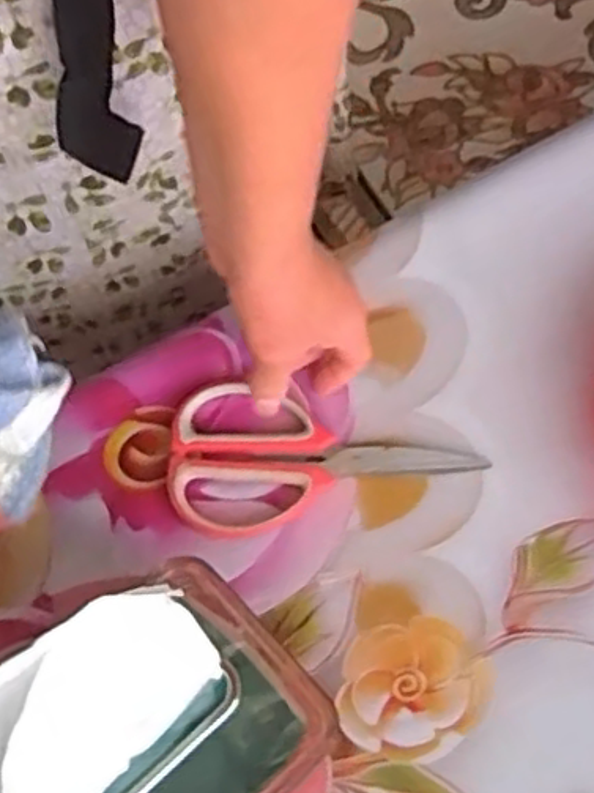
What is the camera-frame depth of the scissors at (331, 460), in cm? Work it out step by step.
Edges: (205, 388), (482, 471)
True size across the view ~ 17.2 cm
Apparent size = sqrt((482 - 205)**2 + (471 - 388)**2) = 289 px
Focal length ~ 910 px
Distance from the camera = focal length * true size / apparent size = 910 * 17.2 / 289 = 54.2 cm
